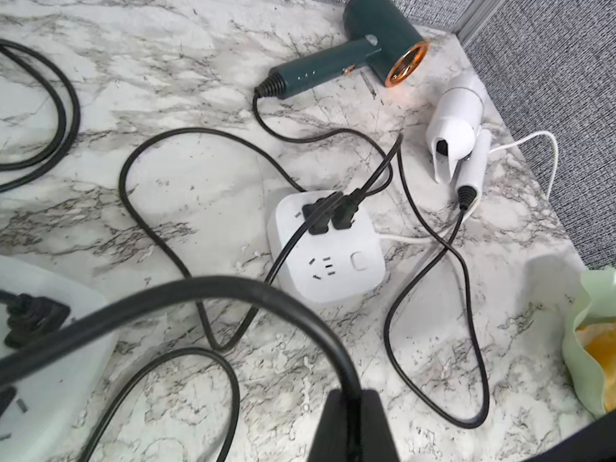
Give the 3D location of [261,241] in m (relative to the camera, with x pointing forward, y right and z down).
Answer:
(0.313, -0.038, 0.008)

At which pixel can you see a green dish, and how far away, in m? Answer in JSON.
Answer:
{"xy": [598, 323], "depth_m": 0.406}

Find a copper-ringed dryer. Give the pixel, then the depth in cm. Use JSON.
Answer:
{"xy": [379, 41], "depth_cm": 42.5}

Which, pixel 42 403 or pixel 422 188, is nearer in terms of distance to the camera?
pixel 42 403

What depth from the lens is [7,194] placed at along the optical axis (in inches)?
10.07

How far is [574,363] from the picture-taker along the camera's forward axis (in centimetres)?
36.3

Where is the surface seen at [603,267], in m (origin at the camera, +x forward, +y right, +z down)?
(0.528, 0.493, 0.057)

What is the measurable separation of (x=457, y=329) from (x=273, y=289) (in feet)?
1.11

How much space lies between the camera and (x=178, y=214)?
294mm

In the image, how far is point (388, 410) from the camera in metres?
0.30

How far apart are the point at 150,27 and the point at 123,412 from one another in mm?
322

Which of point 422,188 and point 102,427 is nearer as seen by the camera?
point 102,427

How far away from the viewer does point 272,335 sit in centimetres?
28.5

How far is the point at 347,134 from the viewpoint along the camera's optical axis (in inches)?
15.95

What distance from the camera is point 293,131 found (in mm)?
376

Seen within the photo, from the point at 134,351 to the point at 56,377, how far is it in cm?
4.7

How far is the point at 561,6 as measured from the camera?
51.3cm

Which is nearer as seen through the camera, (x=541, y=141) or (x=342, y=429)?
(x=342, y=429)

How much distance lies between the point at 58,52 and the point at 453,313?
0.43 m
